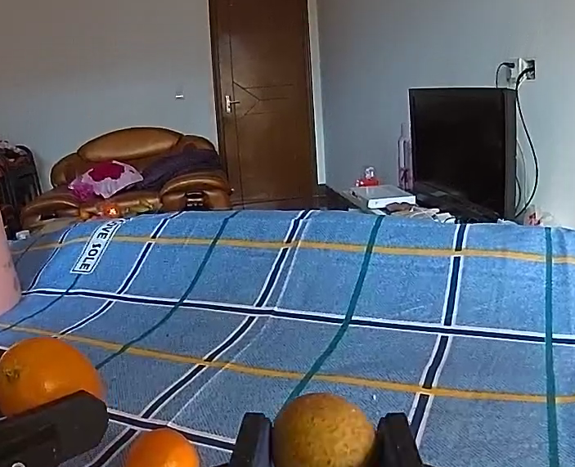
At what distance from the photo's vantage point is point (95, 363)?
13.97 inches

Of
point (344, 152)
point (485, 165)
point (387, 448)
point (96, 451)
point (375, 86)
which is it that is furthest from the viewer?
point (344, 152)

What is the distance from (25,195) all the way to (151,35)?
1711mm

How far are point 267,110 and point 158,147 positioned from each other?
3.599ft

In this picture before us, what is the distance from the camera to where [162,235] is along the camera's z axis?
1.723 ft

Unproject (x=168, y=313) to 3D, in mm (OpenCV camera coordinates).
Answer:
(-105, 69, 431)

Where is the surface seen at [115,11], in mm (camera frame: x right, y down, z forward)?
(-1507, -1971, 3933)

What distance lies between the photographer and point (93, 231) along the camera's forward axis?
1.878 ft

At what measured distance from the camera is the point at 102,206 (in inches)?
124.95

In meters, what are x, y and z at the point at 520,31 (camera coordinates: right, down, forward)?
(0.804, -0.743, 1.550)

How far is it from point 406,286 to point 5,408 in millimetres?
324

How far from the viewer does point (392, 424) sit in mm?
105

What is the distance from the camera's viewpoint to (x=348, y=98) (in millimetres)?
3716

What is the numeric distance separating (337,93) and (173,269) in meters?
3.709

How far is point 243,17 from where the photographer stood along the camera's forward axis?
13.782ft

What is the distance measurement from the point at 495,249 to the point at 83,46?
4381 millimetres

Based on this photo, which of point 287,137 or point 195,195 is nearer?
point 195,195

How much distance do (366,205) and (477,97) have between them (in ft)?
2.531

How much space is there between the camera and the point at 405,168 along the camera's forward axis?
96.90 inches

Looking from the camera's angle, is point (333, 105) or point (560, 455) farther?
point (333, 105)

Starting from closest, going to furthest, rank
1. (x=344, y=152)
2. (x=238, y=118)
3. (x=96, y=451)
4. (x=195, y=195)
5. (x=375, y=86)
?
(x=96, y=451), (x=375, y=86), (x=195, y=195), (x=344, y=152), (x=238, y=118)

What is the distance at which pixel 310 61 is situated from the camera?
14.469ft
